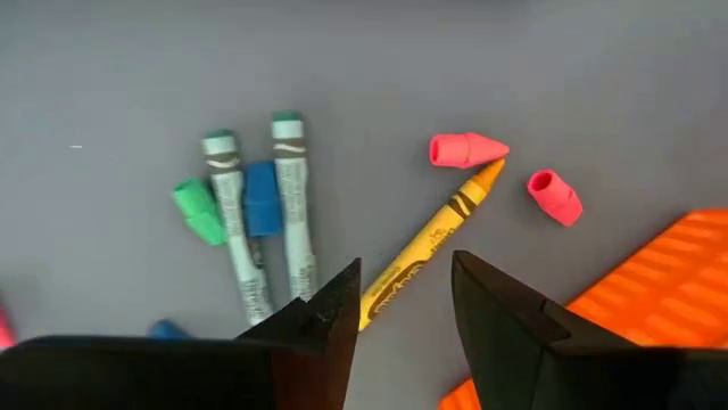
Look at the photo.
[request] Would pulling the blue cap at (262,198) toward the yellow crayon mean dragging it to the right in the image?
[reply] Yes
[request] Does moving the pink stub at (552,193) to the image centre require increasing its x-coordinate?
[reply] No
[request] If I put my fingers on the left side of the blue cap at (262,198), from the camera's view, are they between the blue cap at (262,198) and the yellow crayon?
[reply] No
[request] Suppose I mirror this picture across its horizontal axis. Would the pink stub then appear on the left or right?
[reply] Right
